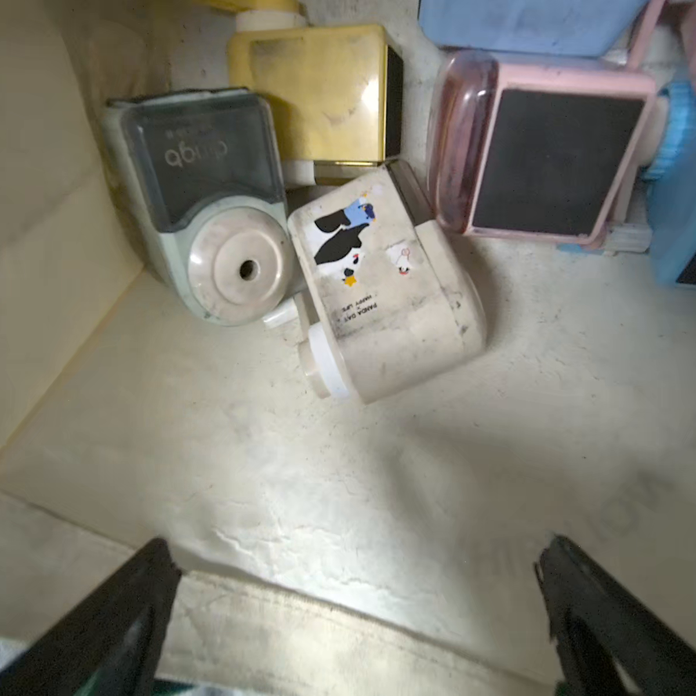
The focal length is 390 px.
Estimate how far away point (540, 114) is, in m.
0.127
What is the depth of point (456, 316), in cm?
14.4
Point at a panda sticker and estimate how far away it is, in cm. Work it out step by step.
Pixel: (340, 245)
Opposite edges: (329, 275), (349, 204)
Apparent size = √((349 - 329)² + (275 - 204)²) = 74 px
True size ≈ 2.8 cm
Distance from the camera = focal length · true size / apparent size = 390 · 2.8 / 74 = 14.8 cm
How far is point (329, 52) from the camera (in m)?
0.151
